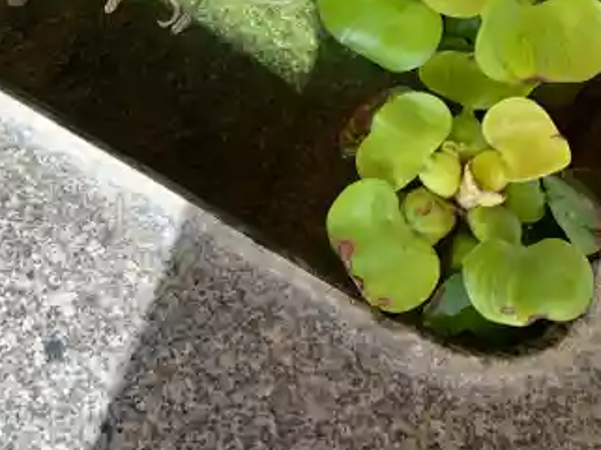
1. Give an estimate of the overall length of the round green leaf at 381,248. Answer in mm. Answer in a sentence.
The overall length of the round green leaf at 381,248 works out to 80 mm.
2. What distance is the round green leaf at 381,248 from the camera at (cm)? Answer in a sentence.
Measured from the camera, the round green leaf at 381,248 is 99.8 cm away.
